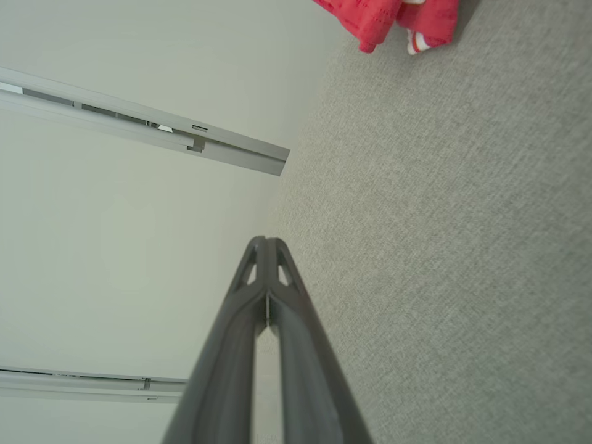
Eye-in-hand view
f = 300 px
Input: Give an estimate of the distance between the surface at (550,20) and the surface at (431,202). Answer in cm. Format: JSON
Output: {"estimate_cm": 9.1}
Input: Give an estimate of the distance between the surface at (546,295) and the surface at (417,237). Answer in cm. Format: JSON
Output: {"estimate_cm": 6.5}
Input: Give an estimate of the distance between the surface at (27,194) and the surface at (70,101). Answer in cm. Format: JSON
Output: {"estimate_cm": 25.5}
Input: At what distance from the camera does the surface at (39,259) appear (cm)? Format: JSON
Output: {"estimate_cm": 71.0}
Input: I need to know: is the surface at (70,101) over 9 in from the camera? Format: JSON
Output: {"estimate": true}
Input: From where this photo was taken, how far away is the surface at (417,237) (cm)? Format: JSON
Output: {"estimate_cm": 18.0}
